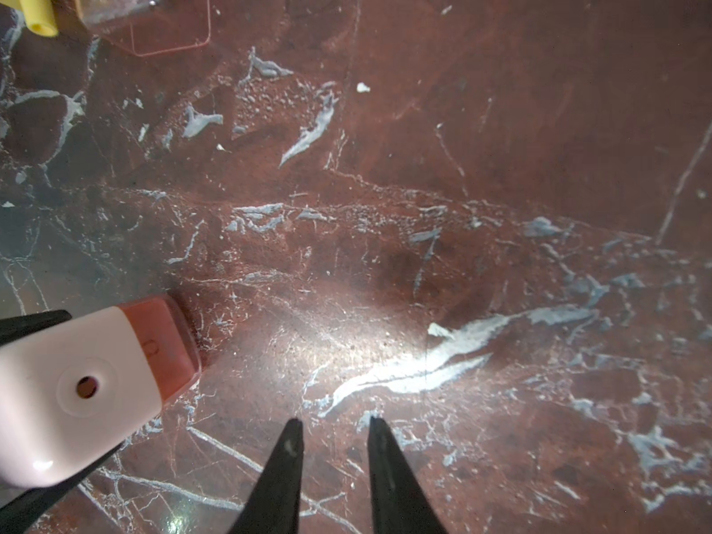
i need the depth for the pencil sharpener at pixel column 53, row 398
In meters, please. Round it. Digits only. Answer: 0.10
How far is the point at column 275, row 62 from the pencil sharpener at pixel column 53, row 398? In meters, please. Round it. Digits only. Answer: 0.15
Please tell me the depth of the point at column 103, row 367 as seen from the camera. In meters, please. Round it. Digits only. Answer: 0.12
